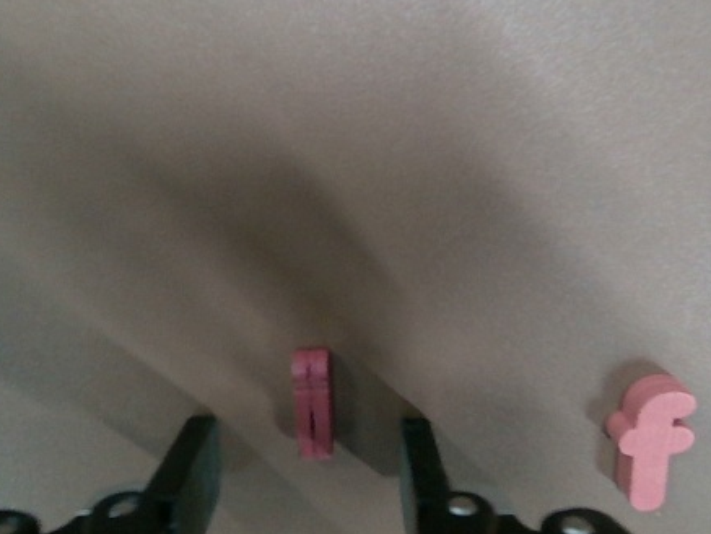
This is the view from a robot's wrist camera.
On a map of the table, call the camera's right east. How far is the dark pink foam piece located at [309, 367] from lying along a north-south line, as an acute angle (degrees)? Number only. 4
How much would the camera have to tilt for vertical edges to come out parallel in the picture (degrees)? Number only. 67
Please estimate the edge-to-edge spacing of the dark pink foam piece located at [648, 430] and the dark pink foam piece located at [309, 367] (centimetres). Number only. 6.3
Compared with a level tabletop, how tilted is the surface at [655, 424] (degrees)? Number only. 6
